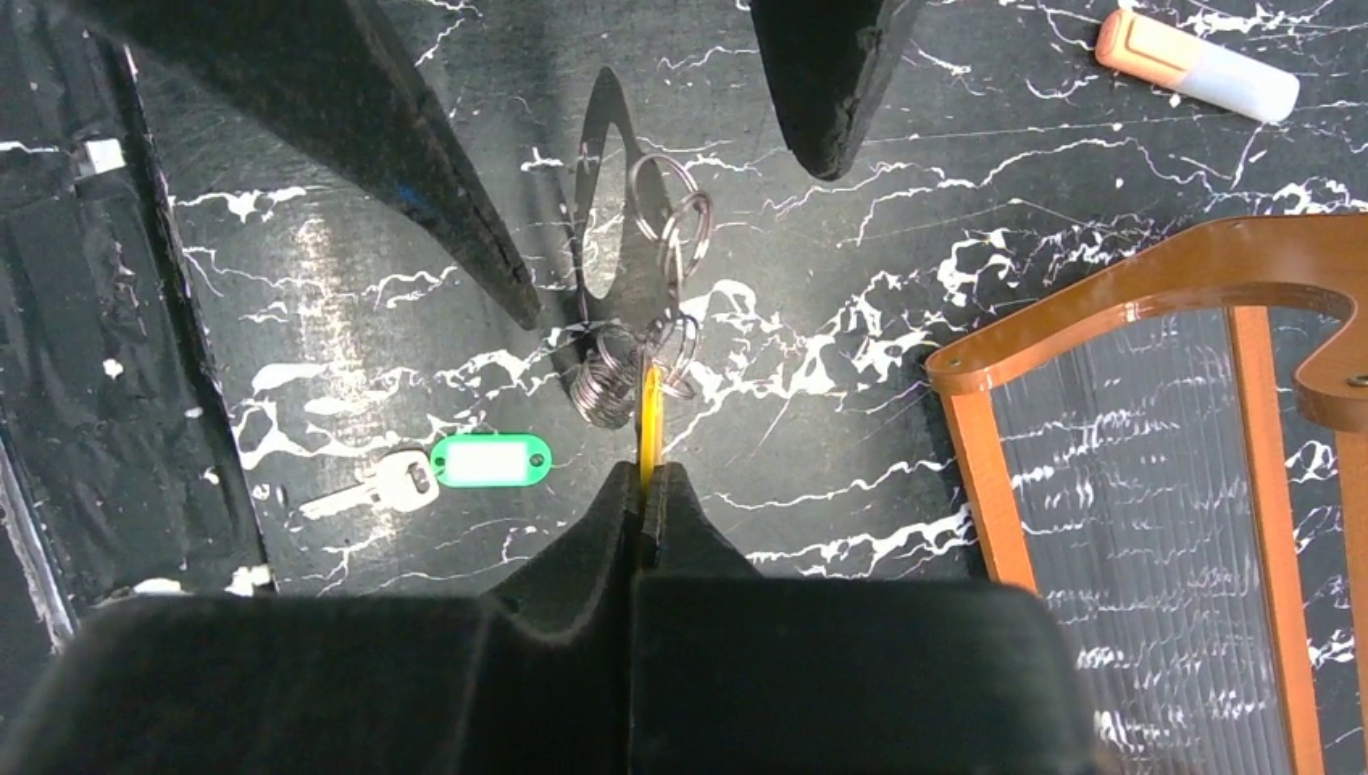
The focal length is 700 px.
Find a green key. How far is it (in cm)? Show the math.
Location: (481, 459)
Opposite edges: (431, 460), (550, 460)
Span in pixels = 550 - 431 = 119 px
Real span ~ 4.8 cm
Distance = focal length * real span / span in pixels = 700 * 4.8 / 119 = 28.2 cm
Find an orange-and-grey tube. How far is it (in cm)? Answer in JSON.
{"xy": [1147, 49], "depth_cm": 31.6}
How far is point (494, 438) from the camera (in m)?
0.29
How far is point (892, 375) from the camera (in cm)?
33.4
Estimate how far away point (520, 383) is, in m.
0.29
